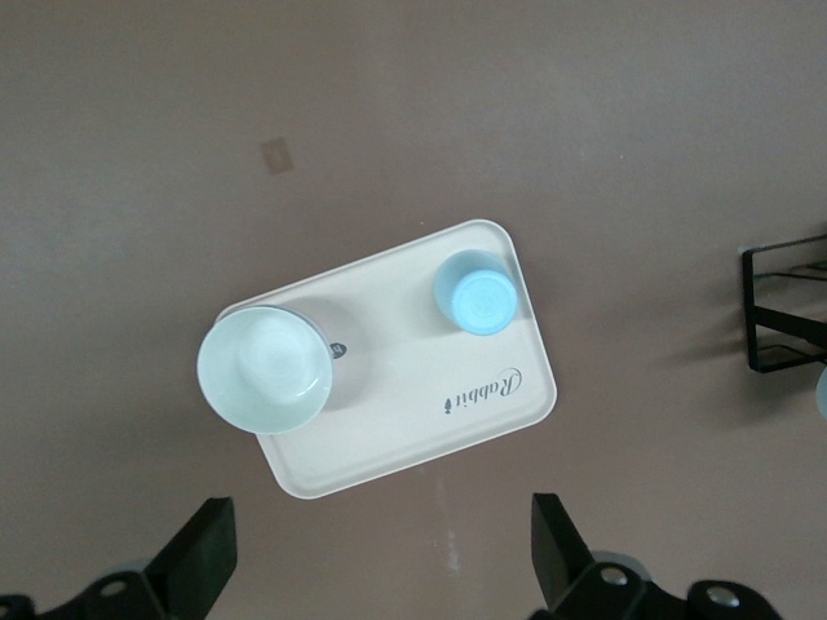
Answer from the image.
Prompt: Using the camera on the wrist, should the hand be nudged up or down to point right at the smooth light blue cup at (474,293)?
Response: Go up to aim at the smooth light blue cup at (474,293).

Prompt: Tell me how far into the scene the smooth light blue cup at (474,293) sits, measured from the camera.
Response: Close to 0.409 m.

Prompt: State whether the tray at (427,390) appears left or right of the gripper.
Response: I'm going with right.

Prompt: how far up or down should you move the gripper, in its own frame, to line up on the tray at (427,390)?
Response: The gripper's vertical error to the tray at (427,390), expressed in its own frame, is 0.045 m down.

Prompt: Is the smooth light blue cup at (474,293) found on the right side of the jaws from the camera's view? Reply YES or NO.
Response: YES

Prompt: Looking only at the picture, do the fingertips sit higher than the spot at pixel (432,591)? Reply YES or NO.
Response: YES.

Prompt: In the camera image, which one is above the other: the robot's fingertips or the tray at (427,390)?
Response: In the camera image, the tray at (427,390) is above the robot's fingertips.

